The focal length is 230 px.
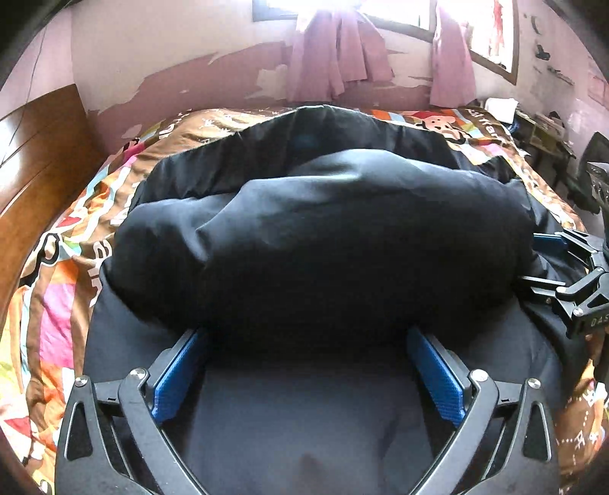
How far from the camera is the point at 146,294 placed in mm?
107

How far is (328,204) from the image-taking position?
8.9 centimetres

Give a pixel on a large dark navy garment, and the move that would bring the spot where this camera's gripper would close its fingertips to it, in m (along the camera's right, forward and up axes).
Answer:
(324, 229), offset (0.007, -0.042, 0.045)

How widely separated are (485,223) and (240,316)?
125 mm

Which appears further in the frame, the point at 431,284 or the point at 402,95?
the point at 402,95

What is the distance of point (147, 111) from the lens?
2.377 feet

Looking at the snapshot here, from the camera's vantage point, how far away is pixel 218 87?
761mm

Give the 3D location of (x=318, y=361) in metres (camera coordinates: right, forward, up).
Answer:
(0.006, 0.110, -0.053)

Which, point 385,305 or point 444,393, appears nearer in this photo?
point 444,393

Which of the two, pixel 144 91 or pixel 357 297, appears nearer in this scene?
pixel 357 297

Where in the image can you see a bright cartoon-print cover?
(57,305)

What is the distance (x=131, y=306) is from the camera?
111 mm

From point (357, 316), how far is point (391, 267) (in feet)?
0.090

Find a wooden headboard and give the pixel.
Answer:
(34, 160)

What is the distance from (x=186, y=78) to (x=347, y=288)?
1112 mm

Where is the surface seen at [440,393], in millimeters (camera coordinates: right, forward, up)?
(54, 70, -55)

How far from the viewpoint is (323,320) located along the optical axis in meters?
0.103

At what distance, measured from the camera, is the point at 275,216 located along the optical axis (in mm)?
91

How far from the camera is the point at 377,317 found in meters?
0.103

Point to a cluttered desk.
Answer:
(541, 130)

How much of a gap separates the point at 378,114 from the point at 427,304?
36.27 inches
